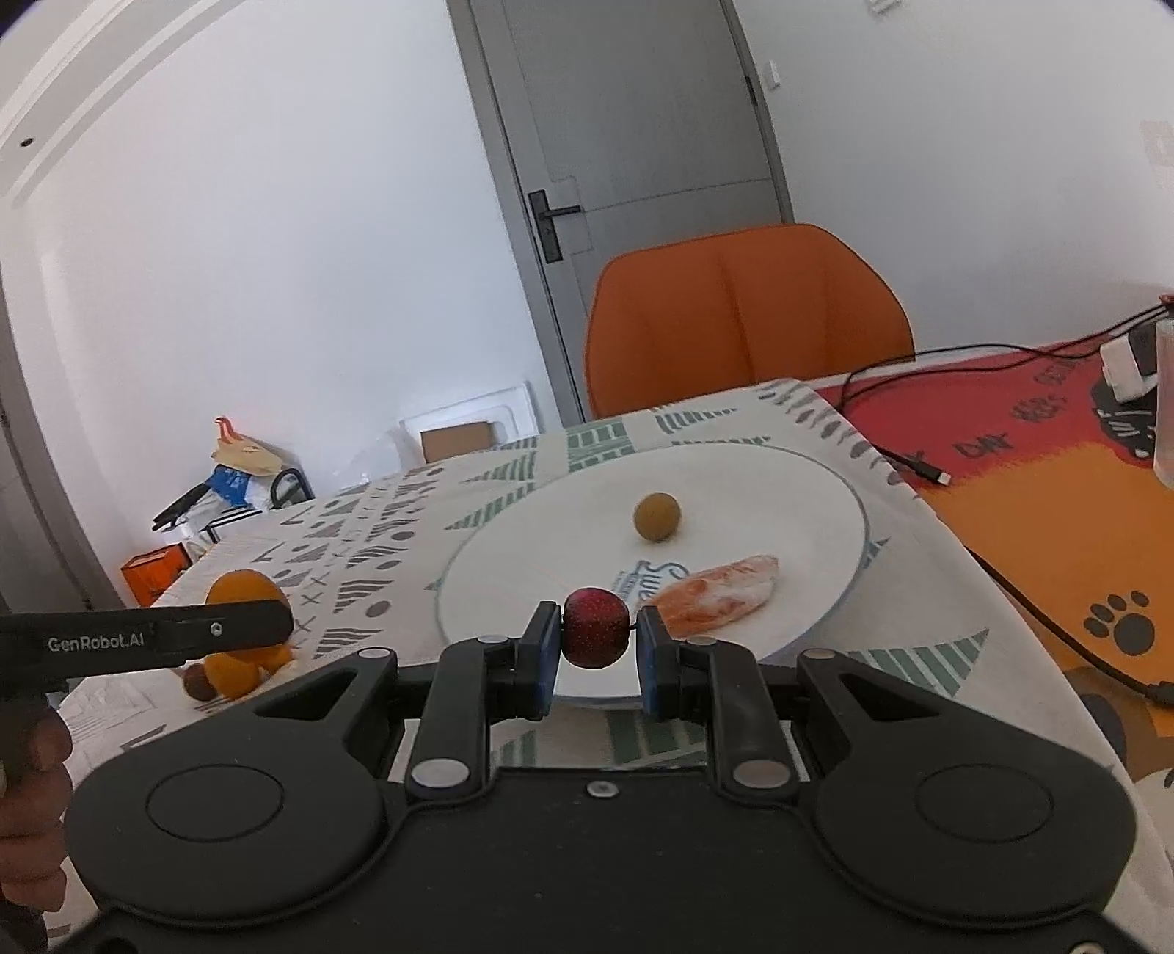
Distance to the camera of the small dark red fruit seen at (596, 627), compared with the peeled citrus segment: closer.
Horizontal move in the image needed to bring the small dark red fruit seen at (596, 627) to the plate seen at (807, 478): right.
Pushing the small dark red fruit seen at (596, 627) to the small brown round fruit seen at (656, 517) moves it, in depth from the camera, farther
Sliding the small dark red fruit seen at (596, 627) over to the plate seen at (807, 478) would move it in the image in this vertical direction: up.
